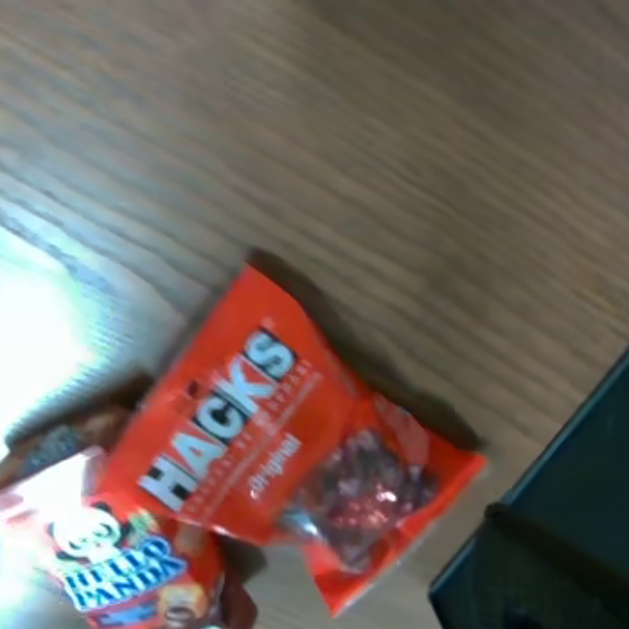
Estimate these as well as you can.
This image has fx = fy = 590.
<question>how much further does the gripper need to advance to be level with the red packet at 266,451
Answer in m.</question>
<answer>0.135 m</answer>
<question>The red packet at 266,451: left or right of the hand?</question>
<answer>right</answer>
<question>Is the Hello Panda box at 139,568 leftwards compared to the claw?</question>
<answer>yes</answer>
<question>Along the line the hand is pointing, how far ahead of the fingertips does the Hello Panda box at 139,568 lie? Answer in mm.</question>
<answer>122 mm</answer>
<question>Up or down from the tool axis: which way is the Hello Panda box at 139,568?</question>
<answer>down</answer>
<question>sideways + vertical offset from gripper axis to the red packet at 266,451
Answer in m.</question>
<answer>right by 0.017 m, down by 0.091 m</answer>
